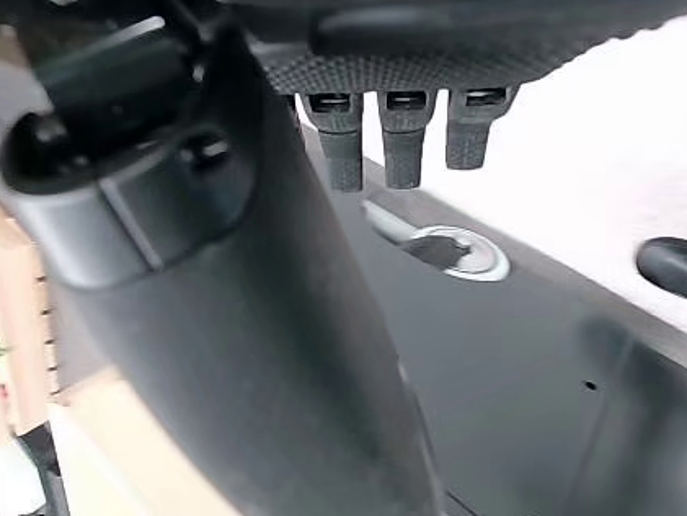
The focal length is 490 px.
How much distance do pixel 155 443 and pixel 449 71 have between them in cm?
40.8

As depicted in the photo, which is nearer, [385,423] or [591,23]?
[591,23]

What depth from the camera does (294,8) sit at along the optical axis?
59 millimetres

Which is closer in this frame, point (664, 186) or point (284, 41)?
point (284, 41)

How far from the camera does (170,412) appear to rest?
0.252 feet

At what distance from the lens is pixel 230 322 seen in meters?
0.068

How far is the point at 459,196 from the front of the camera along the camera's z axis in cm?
68.5

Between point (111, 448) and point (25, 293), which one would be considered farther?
point (25, 293)

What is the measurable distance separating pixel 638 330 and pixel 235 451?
2.124 feet

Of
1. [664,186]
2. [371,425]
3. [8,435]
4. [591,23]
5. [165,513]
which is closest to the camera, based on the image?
[591,23]

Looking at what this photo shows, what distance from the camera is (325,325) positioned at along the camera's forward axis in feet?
0.253

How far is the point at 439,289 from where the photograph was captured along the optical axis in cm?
59.5

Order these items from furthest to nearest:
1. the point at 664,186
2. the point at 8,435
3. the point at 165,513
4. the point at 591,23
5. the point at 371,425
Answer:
1. the point at 8,435
2. the point at 664,186
3. the point at 165,513
4. the point at 371,425
5. the point at 591,23

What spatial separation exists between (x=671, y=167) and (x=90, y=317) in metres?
0.615

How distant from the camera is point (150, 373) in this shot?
72 millimetres

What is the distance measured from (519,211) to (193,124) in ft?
2.096

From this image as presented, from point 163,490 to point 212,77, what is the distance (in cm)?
39.3

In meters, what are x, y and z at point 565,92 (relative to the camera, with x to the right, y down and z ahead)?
(0.254, -0.191, 0.562)

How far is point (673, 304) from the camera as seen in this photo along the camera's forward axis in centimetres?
58.8

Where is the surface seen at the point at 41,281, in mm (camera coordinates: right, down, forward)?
(-414, 31, 680)

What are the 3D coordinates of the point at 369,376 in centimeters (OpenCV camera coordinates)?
(0.4, 2.0, 8.6)

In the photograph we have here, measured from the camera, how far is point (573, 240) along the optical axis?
2.032 ft

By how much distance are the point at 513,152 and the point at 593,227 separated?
5.21 inches
